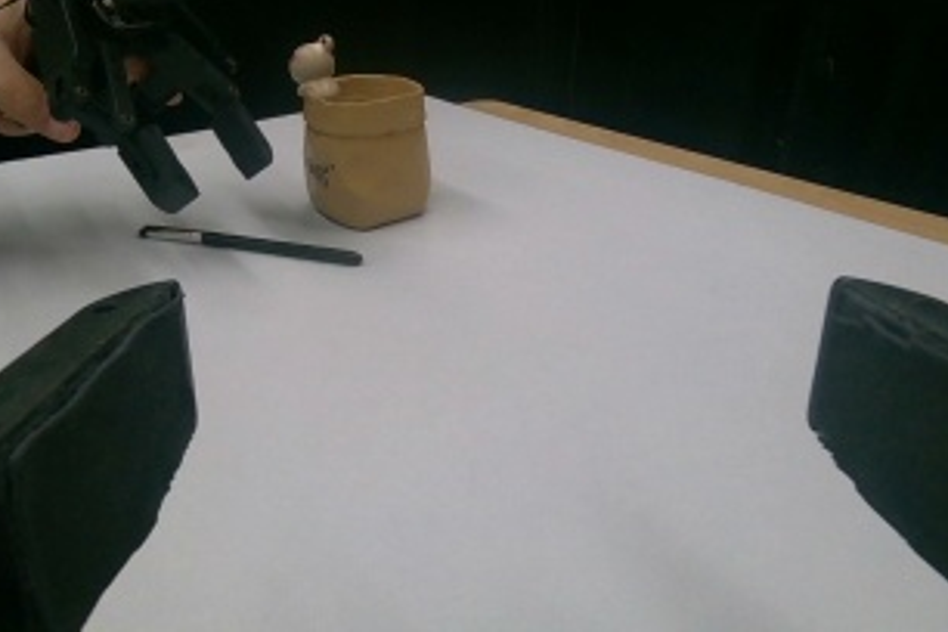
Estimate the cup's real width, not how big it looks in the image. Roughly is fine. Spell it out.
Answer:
seven centimetres
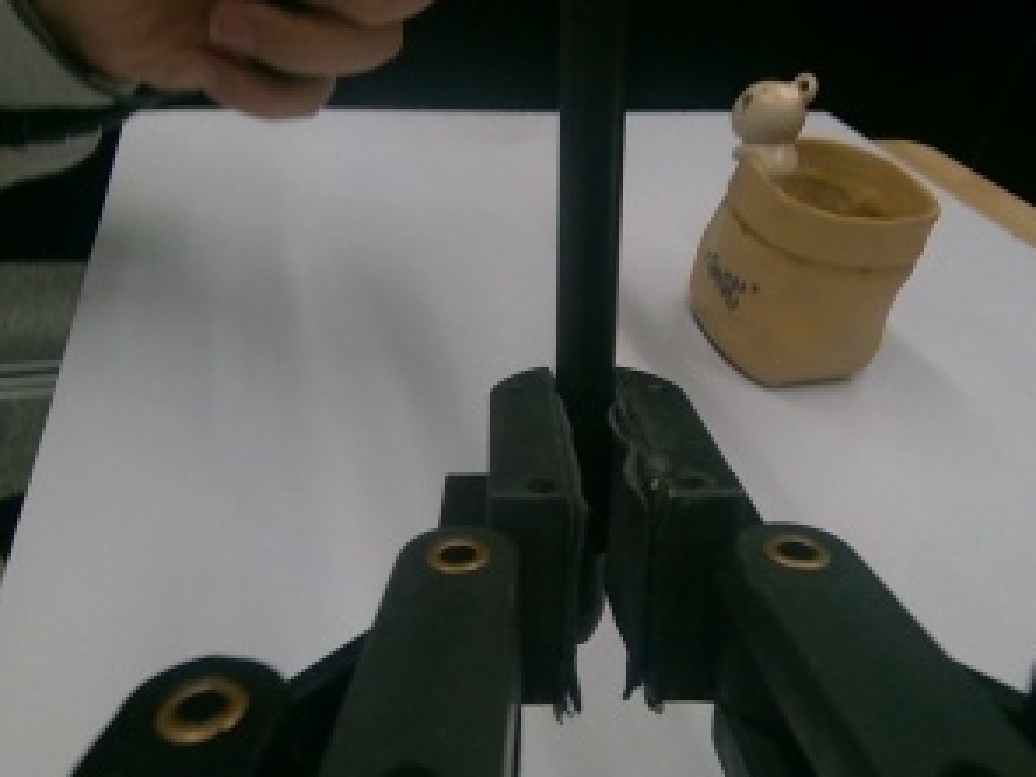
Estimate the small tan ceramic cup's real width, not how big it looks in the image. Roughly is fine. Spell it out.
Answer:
seven centimetres
